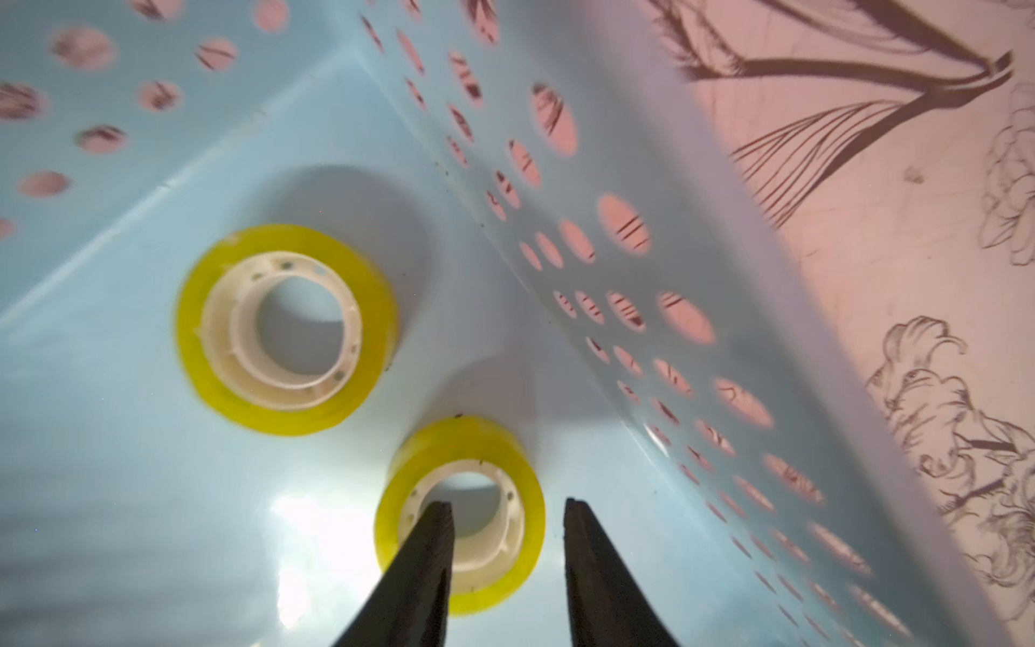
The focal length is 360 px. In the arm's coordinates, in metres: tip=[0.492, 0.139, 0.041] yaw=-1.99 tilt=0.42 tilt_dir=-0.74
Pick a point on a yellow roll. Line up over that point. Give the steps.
Yellow roll: pixel (263, 254)
Spot straight below the gripper: (508, 514)
Offset right in the image ≈ -0.060 m
Offset up in the image ≈ 0.065 m
Image right, in the arm's axes = (cos(yaw), sin(yaw)) = (cos(-1.99), sin(-1.99)) = (-0.407, -0.913)
Image up, in the arm's axes = (-sin(yaw), cos(yaw)) = (0.913, -0.407)
Move = offset right × image right + offset up × image up = -0.060 × (-0.407, -0.913) + 0.065 × (0.913, -0.407) = (0.084, 0.028) m
Goal = tip + move = (0.492, 0.139) + (0.084, 0.028) = (0.576, 0.167) m
Length of the move = √(0.084² + 0.028²) = 0.089 m
Lined up already (within 0.02 m)? 0.089 ≥ 0.02, so no
